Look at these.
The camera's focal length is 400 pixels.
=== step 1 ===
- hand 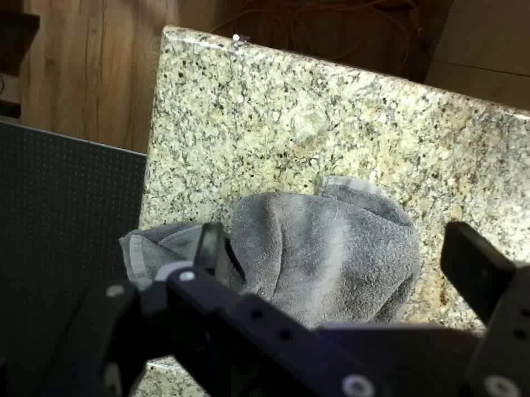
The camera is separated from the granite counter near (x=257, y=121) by 58.1 cm.
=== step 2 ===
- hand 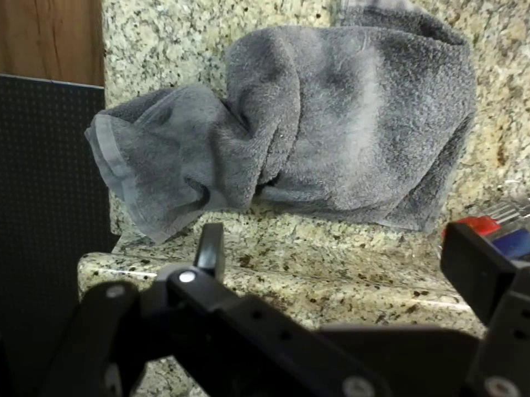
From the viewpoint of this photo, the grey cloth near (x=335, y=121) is 39.9 cm away.
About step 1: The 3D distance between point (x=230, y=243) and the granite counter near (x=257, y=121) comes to 18.1 cm.
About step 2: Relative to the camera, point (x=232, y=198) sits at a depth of 39.8 cm.
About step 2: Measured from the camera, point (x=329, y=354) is 7.7 cm away.
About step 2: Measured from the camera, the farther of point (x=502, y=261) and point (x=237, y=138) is point (x=237, y=138).
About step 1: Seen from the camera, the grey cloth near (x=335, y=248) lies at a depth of 57.4 cm.
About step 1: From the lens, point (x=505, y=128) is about 56.3 cm away.
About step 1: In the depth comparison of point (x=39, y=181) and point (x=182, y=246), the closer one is point (x=182, y=246).
